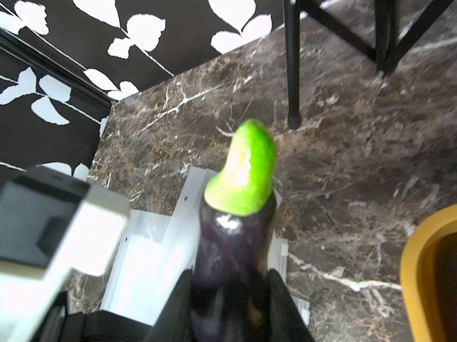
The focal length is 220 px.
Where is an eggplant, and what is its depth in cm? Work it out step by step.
Location: (223, 293)
Edge pixels: (200, 229), (271, 232)
Size in the image = sqrt((271 - 200)^2 + (232 - 229)^2) = 71 px
Real size: about 2.5 cm
Depth = focal length * real size / size in the image = 220 * 2.5 / 71 = 7.7 cm
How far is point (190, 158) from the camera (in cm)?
40.0
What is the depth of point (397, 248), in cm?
19.9
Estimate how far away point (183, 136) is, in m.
0.43
